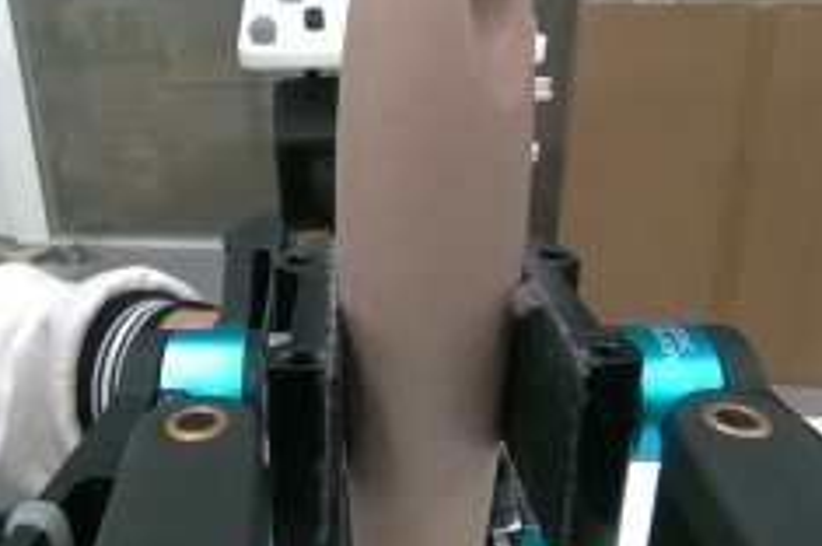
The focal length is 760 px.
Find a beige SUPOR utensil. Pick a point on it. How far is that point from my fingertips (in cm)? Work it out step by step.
Where the fingertips would meet: at (400, 315), depth: about 11.2 cm
Beige SUPOR utensil: at (438, 40), depth: about 7.9 cm
Ahead = object depth - fingertip depth = 7.9 - 11.2 = -3.3 cm
Right of the fingertips: about 0.1 cm
Down from the fingertips: about -3.0 cm
Total distance = sqrt(ahead^2 + right^2 + down^2) = sqrt((-3.3)^2 + 0.1^2 + (-3.0)^2) = 4.5 cm
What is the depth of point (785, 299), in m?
1.72
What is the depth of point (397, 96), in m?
0.08
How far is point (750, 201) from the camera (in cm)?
166.7
